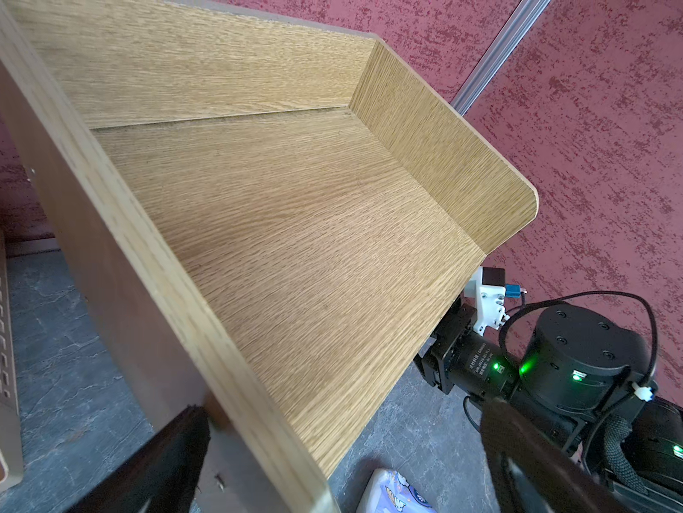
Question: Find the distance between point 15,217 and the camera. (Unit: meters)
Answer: 0.410 m

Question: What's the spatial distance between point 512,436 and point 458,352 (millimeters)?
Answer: 229 mm

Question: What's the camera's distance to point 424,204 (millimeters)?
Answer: 316 mm

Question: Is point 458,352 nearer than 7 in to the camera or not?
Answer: no

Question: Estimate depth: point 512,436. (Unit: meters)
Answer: 0.078 m

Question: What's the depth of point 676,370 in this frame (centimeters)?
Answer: 50.9 cm

